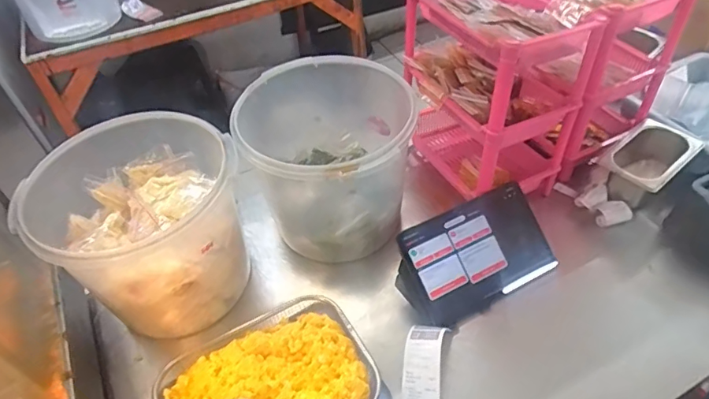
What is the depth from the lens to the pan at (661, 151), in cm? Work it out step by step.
Edge pixels: (610, 198), (689, 134)
Physical size across the line of sight ≈ 18.7 cm
Size in pixels = √((689 - 610)² + (198 - 134)²) = 102 px
Focal length ≈ 490 px
Depth = focal length × physical size / size in pixels = 490 × 18.7 / 102 = 89.8 cm
